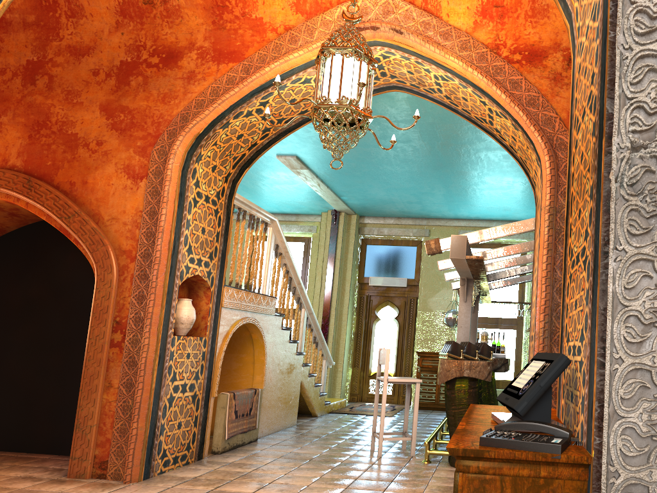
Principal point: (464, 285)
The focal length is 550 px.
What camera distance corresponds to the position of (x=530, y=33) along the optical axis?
525 centimetres

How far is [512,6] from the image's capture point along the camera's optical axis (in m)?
5.19

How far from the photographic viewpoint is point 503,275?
32.1ft

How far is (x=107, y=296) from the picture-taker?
524 cm

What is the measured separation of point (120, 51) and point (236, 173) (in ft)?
5.27

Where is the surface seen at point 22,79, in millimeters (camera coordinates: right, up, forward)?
(-4552, 2126, 5632)

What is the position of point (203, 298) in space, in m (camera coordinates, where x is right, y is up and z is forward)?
(-2.88, -0.14, 6.13)

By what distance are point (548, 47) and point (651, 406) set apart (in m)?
4.49

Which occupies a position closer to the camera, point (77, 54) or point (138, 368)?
point (138, 368)

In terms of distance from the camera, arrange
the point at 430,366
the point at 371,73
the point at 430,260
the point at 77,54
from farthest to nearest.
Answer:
the point at 430,260 → the point at 430,366 → the point at 77,54 → the point at 371,73

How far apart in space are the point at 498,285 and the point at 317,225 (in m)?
5.06

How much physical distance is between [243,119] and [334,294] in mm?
7023

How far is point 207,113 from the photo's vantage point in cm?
535

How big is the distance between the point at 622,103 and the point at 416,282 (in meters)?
11.5

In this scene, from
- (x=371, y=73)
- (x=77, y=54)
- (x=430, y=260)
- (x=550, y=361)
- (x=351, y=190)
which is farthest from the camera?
(x=430, y=260)

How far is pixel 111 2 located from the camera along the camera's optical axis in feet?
18.0

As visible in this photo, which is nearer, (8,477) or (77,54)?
(8,477)

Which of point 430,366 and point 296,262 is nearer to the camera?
point 430,366

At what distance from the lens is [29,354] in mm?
6123

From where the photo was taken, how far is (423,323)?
42.1 feet

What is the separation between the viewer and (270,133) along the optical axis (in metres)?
6.31

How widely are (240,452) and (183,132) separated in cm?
370

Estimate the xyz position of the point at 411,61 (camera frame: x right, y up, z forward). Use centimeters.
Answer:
(-54, 232, 566)
